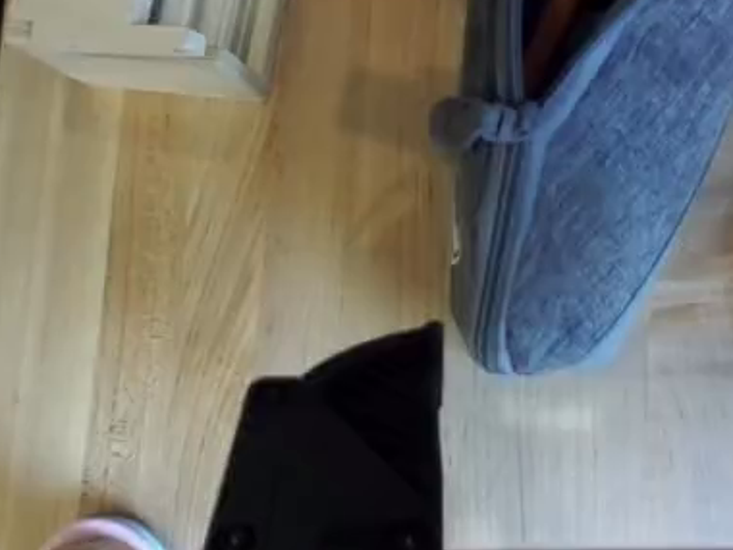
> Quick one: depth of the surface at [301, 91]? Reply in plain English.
I'd say 36.4 centimetres.
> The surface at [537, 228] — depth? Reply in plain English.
It's roughly 22.6 centimetres from the lens.
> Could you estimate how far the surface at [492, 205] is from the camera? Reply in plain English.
About 22.2 centimetres from the camera.
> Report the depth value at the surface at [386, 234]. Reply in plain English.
The surface at [386, 234] sits about 33.5 centimetres away.
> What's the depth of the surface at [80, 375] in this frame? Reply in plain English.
The camera is 38.7 centimetres from the surface at [80, 375].
